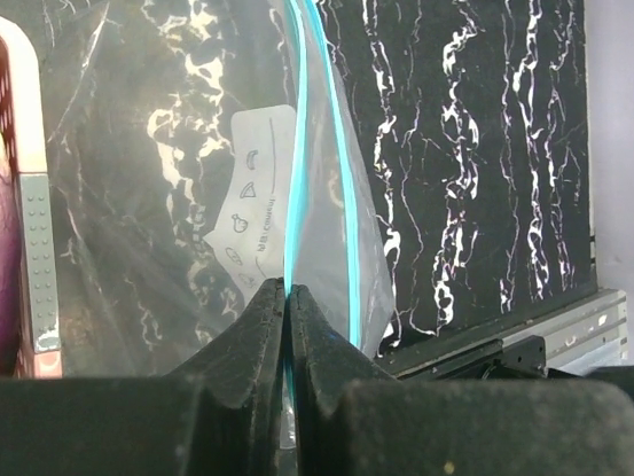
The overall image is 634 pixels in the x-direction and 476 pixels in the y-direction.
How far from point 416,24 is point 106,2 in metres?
0.269

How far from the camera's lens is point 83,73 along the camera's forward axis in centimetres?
29.1

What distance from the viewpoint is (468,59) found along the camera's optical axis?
487 millimetres

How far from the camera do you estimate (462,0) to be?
478 mm

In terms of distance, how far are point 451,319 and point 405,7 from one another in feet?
0.960

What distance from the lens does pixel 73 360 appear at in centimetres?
28.6

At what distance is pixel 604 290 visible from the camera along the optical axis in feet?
2.240

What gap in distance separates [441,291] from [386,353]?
8.5 centimetres

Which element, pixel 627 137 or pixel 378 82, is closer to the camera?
pixel 378 82

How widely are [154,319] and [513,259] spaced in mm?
390

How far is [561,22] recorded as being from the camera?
575 millimetres

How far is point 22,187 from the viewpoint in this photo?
0.203 m

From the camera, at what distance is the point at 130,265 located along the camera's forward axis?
315 millimetres

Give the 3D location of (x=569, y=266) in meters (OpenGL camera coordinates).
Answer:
(0.304, -0.035, -0.611)

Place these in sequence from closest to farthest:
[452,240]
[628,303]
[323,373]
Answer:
1. [323,373]
2. [452,240]
3. [628,303]

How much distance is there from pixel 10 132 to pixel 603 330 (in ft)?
2.316

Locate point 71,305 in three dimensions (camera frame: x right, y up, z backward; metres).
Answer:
(-0.146, -0.040, -0.288)

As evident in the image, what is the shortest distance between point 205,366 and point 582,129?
0.648m

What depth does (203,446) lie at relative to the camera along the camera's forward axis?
3.8 centimetres

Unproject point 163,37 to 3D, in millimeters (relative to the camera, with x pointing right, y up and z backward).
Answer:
(-99, 130, -314)

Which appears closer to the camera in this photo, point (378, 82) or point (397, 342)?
point (378, 82)

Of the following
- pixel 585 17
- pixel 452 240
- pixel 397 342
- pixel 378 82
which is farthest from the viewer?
pixel 585 17
